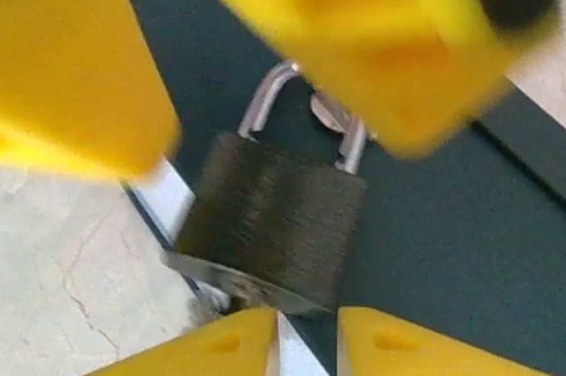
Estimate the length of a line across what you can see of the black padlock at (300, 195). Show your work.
True span ≈ 3.0 cm
Opposite edges: (208, 158), (357, 219)
Span in the image = √((357 - 208)² + (219 - 158)²) = 161 px
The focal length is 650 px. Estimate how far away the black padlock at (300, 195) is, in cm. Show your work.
Depth = focal length × true span / span in the image = 650 × 3.0 / 161 = 12.1 cm
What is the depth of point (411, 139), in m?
0.075
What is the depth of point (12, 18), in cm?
8.7
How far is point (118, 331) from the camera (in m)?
0.239
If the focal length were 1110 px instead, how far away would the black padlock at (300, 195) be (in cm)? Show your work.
Depth = focal length × true span / span in the image = 1110 × 3.0 / 161 = 20.7 cm
